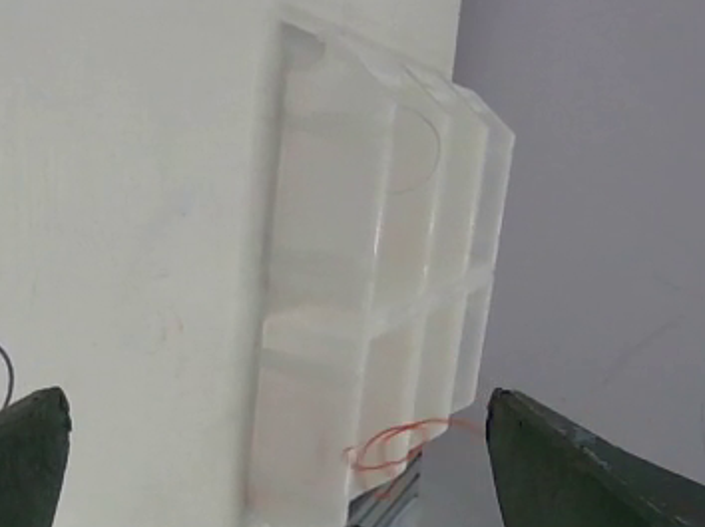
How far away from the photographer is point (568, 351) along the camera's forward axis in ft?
2.966

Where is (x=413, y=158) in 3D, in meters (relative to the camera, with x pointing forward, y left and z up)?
(0.576, -0.042, 0.075)

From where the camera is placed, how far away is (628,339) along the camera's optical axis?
0.878 m

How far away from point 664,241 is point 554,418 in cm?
78.7

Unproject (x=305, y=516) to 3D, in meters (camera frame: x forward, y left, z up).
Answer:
(0.523, 0.032, -0.173)

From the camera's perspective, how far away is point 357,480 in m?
0.617

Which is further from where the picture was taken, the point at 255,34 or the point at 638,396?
the point at 638,396

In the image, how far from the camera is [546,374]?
3.007 feet

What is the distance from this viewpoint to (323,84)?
1.638 ft

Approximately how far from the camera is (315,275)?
51.0 cm

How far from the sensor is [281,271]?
0.523 m

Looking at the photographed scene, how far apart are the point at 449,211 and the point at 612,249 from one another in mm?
276

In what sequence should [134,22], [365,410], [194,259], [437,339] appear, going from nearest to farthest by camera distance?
[134,22] < [194,259] < [365,410] < [437,339]

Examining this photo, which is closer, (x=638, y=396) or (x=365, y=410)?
(x=365, y=410)

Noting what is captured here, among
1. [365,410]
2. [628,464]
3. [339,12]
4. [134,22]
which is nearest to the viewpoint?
[628,464]

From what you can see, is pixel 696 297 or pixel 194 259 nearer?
pixel 194 259

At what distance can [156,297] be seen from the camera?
0.414 meters

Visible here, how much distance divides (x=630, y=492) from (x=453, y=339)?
2.071 feet

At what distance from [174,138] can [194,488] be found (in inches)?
8.66

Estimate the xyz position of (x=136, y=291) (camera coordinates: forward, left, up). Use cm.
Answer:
(39.6, 11.2, -1.5)

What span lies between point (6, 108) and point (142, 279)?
0.406ft

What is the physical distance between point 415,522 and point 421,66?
0.578 meters

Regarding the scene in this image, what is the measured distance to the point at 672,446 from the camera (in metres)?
0.877
